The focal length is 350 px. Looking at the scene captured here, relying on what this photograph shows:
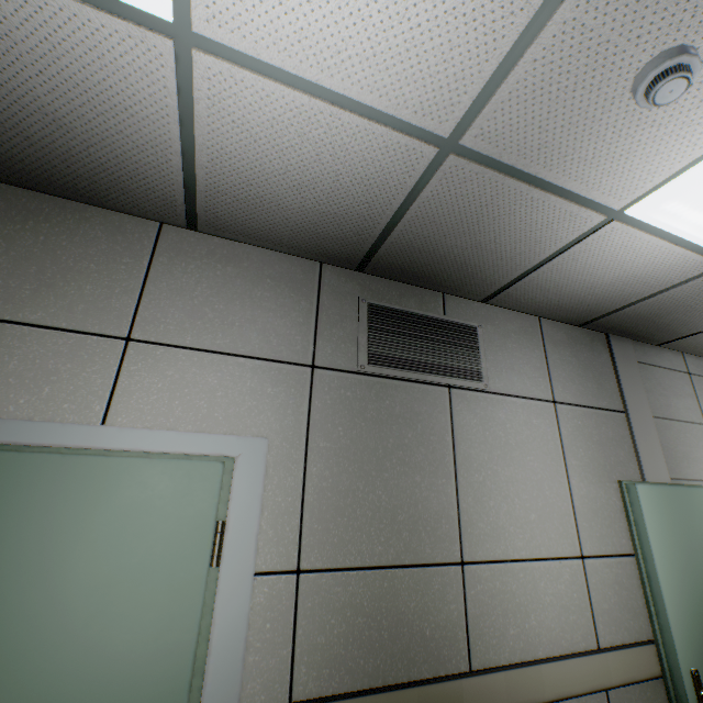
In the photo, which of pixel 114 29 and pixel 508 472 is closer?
pixel 114 29

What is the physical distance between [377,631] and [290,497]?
0.75 meters

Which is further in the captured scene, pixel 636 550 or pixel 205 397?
pixel 636 550

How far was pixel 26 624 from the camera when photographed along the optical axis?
4.11ft

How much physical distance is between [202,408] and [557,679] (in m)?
2.33

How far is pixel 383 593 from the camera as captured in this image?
5.68 feet

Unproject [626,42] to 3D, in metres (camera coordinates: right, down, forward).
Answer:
(0.86, -0.96, 1.09)

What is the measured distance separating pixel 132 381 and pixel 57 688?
1.11 meters

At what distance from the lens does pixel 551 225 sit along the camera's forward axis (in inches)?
72.9

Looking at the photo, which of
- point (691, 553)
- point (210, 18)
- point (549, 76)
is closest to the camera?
point (210, 18)

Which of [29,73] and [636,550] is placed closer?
[29,73]

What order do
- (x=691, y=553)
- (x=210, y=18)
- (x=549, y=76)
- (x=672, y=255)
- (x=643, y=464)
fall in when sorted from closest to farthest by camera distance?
(x=210, y=18)
(x=549, y=76)
(x=672, y=255)
(x=691, y=553)
(x=643, y=464)

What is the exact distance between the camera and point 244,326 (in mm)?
1917

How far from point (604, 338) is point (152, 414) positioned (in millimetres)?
3473

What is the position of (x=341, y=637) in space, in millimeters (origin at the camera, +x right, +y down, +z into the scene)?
(-48, 1305, 1604)

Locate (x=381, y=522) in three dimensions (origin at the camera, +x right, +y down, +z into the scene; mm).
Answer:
(158, 895, 1842)

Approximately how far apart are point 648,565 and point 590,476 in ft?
1.82

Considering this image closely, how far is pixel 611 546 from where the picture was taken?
7.70ft

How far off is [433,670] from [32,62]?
297 cm

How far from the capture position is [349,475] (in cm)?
186

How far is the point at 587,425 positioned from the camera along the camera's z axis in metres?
2.64

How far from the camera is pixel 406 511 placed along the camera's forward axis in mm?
1911

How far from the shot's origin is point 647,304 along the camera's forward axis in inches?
102
